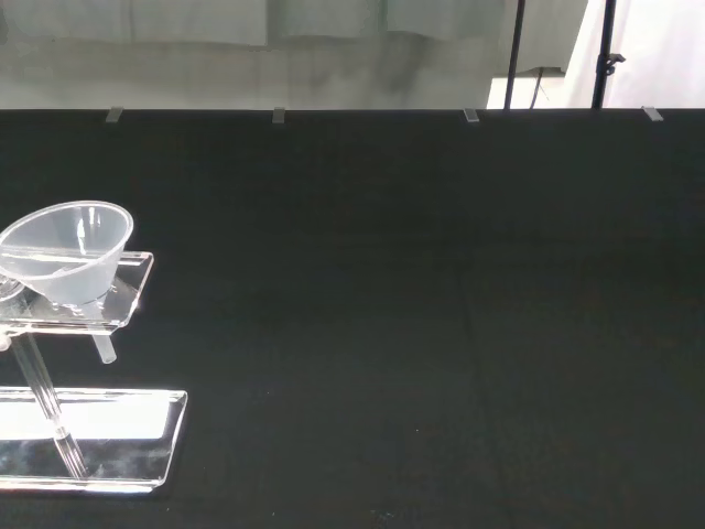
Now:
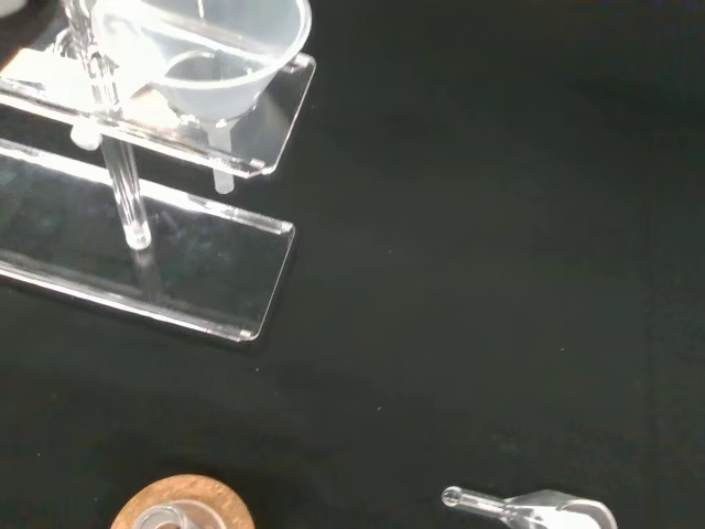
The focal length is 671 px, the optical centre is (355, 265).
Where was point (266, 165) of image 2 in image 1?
[120, 321]
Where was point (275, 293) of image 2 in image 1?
[177, 445]
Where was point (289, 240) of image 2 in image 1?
[183, 403]
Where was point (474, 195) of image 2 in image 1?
[328, 335]
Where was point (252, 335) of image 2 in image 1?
[160, 481]
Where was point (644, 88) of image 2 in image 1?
[446, 233]
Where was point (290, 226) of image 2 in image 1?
[183, 393]
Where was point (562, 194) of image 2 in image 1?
[396, 319]
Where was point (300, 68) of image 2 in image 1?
[143, 261]
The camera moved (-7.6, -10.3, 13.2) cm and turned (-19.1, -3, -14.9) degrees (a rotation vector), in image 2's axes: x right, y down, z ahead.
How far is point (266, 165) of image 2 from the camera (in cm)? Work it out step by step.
In image 1: (120, 321)
Lens distortion: small
Corrected for the turn = (120, 321) rotated by (19.1, 3, 14.9) degrees = (173, 36)
Shift in y = 36 − 165 = -129 px
Pixels from centre = 36 − 265 = -229 px
Depth = (focal length × move down − pixels from centre × move ahead) ÷ shift = (671 × (-10.3) − (-229) × 13.2) ÷ (-129) = (-6911.3 − (-3022.8)) ÷ (-129) = -3888.5 ÷ (-129) = 30.1 cm
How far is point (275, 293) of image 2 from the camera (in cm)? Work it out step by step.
In image 1: (177, 445)
Lens distortion: small
Corrected for the turn = (177, 445) rotated by (19.1, 3, 14.9) degrees = (207, 173)
Shift in y = 173 − 293 = -120 px
Pixels from centre = 173 − 265 = -92 px
Depth = (focal length × move down − pixels from centre × move ahead) ÷ shift = (671 × (-10.3) − (-92) × 13.2) ÷ (-120) = (-6911.3 − (-1214.4)) ÷ (-120) = -5696.9 ÷ (-120) = 47.5 cm
